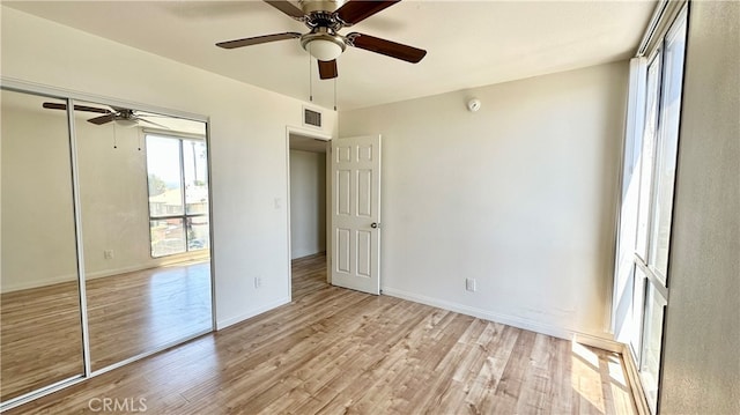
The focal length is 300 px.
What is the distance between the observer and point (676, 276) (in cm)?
140

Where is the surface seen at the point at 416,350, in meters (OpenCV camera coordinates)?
(0.41, 1.25, 2.58)

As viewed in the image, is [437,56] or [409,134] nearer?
[437,56]

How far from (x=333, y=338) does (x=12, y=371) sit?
2328mm

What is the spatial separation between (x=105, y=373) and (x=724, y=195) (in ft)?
11.9

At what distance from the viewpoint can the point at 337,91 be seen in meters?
3.29

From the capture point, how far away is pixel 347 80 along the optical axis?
9.57ft

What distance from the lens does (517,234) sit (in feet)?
9.72

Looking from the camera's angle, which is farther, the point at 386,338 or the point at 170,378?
the point at 386,338

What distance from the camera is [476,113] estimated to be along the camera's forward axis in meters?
3.11

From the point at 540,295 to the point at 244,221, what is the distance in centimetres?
308

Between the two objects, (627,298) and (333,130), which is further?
(333,130)

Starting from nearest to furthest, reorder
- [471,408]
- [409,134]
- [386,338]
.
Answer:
[471,408], [386,338], [409,134]

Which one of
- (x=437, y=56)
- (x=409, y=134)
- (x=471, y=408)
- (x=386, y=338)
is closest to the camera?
(x=471, y=408)

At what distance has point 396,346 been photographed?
2656 mm

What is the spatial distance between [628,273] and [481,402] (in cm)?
161

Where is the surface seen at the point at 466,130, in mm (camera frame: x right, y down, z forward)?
(1035, -830, 3184)

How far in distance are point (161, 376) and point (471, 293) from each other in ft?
9.47

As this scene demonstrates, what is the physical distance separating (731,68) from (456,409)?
6.81 feet

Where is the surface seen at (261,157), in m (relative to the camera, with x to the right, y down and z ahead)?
(-1.19, -0.55, 3.28)

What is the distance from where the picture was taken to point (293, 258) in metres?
5.82

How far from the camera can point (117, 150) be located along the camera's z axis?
242 centimetres

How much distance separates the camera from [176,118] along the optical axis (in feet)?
8.70
